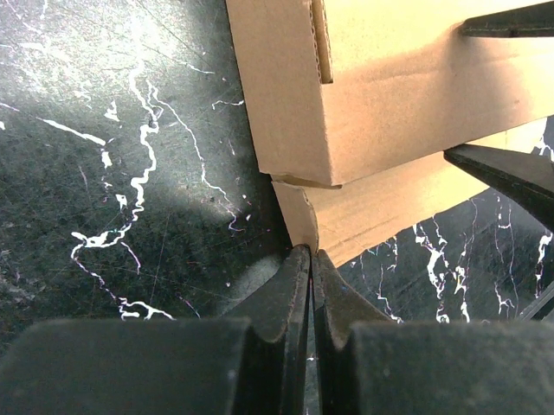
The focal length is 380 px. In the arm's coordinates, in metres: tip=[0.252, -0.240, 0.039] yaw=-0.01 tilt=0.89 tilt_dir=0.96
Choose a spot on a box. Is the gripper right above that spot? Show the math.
Box: at (375, 90)
Spot straight below the gripper: (280, 242)
Gap right in the picture ≈ 0.005 m
Gap up in the picture ≈ 0.061 m
Picture right, in the arm's axes = (cos(yaw), sin(yaw)) = (cos(-0.01), sin(-0.01)) = (1.000, -0.010)
Picture up, in the arm's axes = (-sin(yaw), cos(yaw)) = (0.010, 1.000)
Move = gap right * picture right + gap up * picture up = 0.005 * (1.000, -0.010) + 0.061 * (0.010, 1.000) = (0.006, 0.061) m
New position = tip + move = (0.252, -0.240) + (0.006, 0.061) = (0.258, -0.179) m
Distance to move = sqrt(0.006^2 + 0.061^2) = 0.061 m
Lined up (within 0.02 m)? 0.061 >= 0.02, so no
